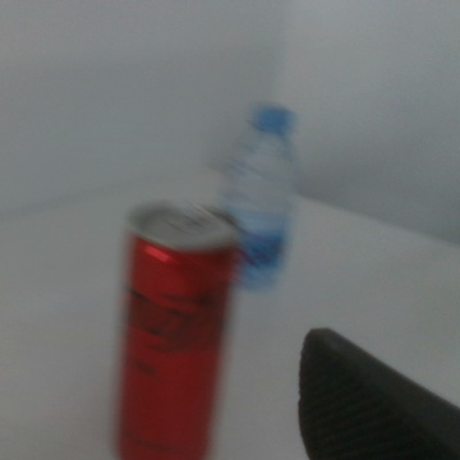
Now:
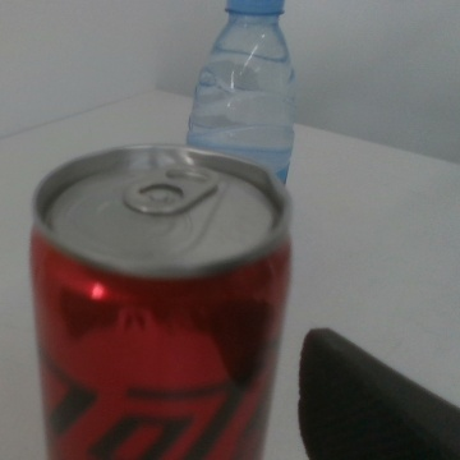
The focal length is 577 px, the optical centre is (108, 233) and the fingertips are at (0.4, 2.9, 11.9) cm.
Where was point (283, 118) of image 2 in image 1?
[284, 195]
